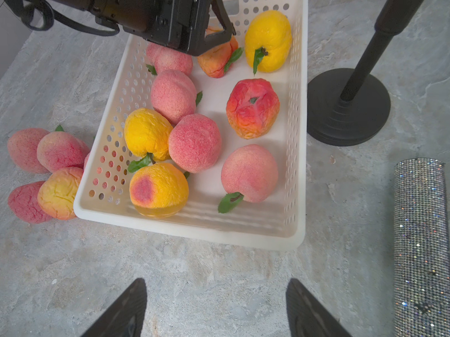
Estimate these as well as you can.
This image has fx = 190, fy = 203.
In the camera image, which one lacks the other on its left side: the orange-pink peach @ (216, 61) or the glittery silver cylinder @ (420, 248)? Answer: the orange-pink peach
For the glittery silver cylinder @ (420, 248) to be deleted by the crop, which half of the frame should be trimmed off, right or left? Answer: right
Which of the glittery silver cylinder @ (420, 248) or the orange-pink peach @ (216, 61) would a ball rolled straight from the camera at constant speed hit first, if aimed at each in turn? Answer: the glittery silver cylinder
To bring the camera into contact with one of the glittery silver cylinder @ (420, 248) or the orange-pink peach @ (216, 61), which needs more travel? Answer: the orange-pink peach
